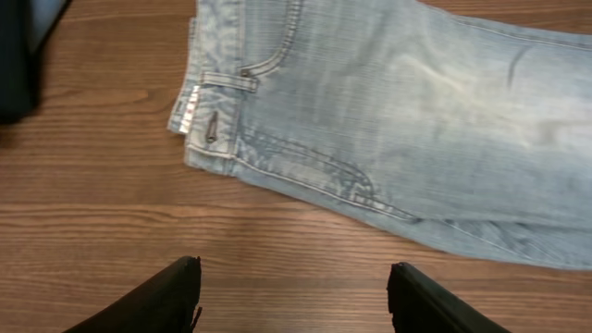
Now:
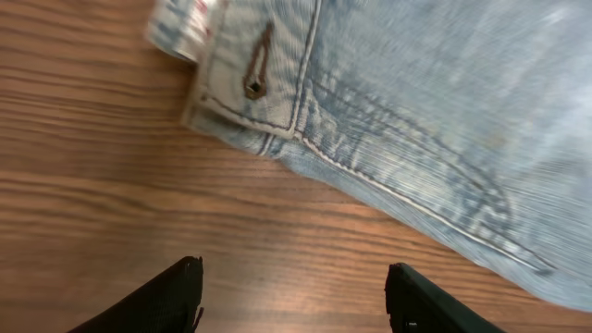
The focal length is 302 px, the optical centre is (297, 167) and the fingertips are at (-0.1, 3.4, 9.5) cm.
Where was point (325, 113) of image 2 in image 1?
[248, 146]
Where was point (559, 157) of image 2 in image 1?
[390, 148]
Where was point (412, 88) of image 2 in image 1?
[295, 128]
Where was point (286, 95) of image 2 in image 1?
[225, 139]
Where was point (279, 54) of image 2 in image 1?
[221, 123]
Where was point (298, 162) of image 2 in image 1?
[244, 175]
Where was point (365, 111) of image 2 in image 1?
[272, 143]
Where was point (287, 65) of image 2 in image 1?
[225, 127]
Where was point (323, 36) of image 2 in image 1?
[243, 113]
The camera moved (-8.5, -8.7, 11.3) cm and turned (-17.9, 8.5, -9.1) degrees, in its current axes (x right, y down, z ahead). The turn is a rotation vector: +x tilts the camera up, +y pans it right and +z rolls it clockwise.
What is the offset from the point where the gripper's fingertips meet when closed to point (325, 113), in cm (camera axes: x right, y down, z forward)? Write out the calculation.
Same point in image 1: (248, 146)
Lens distortion: small
With the camera's turn undone = (248, 146) rotated by (17.9, -8.5, 9.1) degrees = (207, 31)
Parallax in x = 207 - 325 = -118 px
Pixels from centre = 207 - 297 = -90 px
Depth = (focal length · move right - pixels from centre · move ahead) / parallax = (302 · (-8.5) - (-90) · 11.3) / (-118) = (-2567 - (-1017)) / (-118) = -1550 / (-118) = 13.1 cm
Right of the camera = (x - centre x) · depth / focal length = (325 - 297) · 13.1 / 302 = 1.2 cm
Down from the camera = (y - centre y) · depth / focal length = (113 - 167) · 13.1 / 302 = -2.3 cm
From the fingertips = (right, down, depth) - fingertips = (1.2, -2.3, 13.1) - (-0.1, 3.4, 9.5) = (1.3, -5.7, 3.6) cm
Would closing now pinch that exact spot? no
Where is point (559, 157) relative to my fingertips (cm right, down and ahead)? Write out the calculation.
Same point in image 1: (390, 148)
Lens distortion: small
With the camera's turn undone = (390, 148) rotated by (17.9, -8.5, 9.1) degrees = (356, 63)
Parallax in x = 356 - 559 = -203 px
Pixels from centre = 356 - 297 = 59 px
Depth = (focal length · move right - pixels from centre · move ahead) / parallax = (302 · (-8.5) - 59 · 11.3) / (-203) = (-2567 - 666.7) / (-203) = -3233.7 / (-203) = 15.9 cm
Right of the camera ≈ 14.0 cm
Down from the camera ≈ -0.5 cm
From the fingertips = (right, down, depth) - fingertips = (14.0, -0.5, 15.9) - (-0.1, 3.4, 9.5) = (14.1, -3.9, 6.4) cm
Would closing now pinch that exact spot? no
